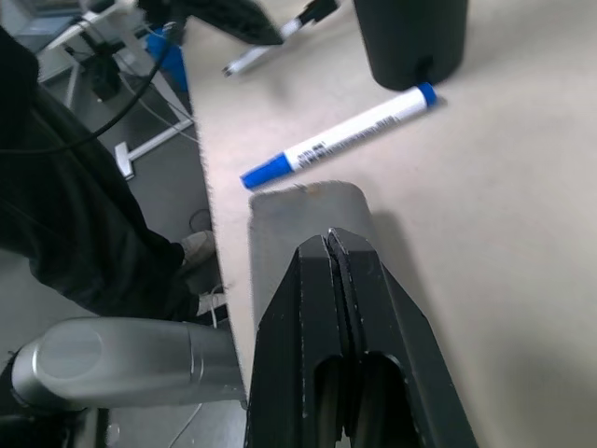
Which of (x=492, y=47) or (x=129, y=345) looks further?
(x=129, y=345)

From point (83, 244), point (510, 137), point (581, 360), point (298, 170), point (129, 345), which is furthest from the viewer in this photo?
point (83, 244)

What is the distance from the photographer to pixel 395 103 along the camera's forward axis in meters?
0.220

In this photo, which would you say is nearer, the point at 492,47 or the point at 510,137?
the point at 510,137

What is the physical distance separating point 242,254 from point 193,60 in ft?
0.833

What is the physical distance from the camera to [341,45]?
0.294 m

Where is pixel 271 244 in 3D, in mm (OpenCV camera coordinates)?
(-10, 10, 164)

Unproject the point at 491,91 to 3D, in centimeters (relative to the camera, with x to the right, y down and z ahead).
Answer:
(11.4, -7.5, 21.2)

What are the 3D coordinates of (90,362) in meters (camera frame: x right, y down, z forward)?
(-0.195, 0.137, 0.348)

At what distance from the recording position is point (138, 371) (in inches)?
14.78

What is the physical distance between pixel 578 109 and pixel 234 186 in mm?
195

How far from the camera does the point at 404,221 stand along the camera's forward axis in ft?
0.598

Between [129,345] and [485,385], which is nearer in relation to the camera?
[485,385]

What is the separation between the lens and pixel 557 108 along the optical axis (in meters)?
0.189

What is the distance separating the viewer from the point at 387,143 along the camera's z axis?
217 mm

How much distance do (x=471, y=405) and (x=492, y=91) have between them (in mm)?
171

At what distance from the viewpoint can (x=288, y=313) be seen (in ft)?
0.220

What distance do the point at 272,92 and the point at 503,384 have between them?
0.242 meters

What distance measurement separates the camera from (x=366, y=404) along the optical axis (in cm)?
6.1

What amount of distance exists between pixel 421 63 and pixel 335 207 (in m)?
0.121

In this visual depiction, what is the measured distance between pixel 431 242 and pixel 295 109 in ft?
0.480

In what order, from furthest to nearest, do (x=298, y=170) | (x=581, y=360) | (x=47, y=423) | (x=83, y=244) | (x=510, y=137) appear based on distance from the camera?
1. (x=83, y=244)
2. (x=47, y=423)
3. (x=298, y=170)
4. (x=510, y=137)
5. (x=581, y=360)

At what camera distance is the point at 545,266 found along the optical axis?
148 mm
